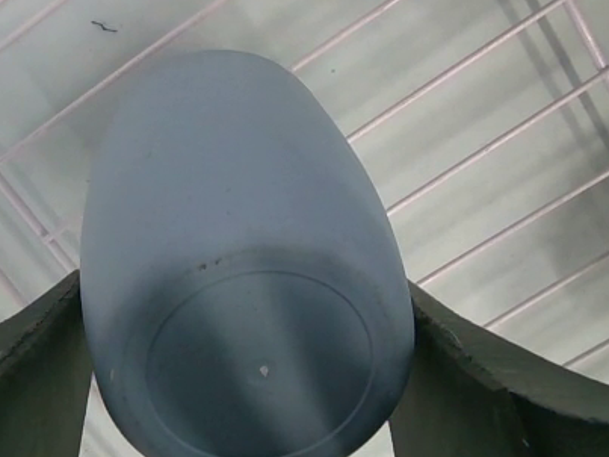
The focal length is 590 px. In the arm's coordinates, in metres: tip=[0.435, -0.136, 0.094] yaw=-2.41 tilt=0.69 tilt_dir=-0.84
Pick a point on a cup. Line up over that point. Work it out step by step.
Cup: at (245, 303)
Going straight down, the gripper lands at: (232, 285)
Error right in the picture ≈ 0.003 m
Error up in the picture ≈ 0.014 m (measured in the arm's xy plane; from this camera angle, the point appears below the landing spot)
Picture right, in the arm's axes = (cos(yaw), sin(yaw)) = (cos(-2.41), sin(-2.41)) = (-0.744, -0.668)
Picture up, in the arm's axes = (-sin(yaw), cos(yaw)) = (0.668, -0.744)
Move = error right × picture right + error up × picture up = 0.003 × (-0.744, -0.668) + 0.014 × (0.668, -0.744) = (0.007, -0.012) m
Goal = tip + move = (0.435, -0.136) + (0.007, -0.012) = (0.442, -0.148) m
Length of the move = √(0.007² + (-0.012)²) = 0.014 m
Lined up before moving (within 0.02 m)? 0.014 < 0.02, so yes
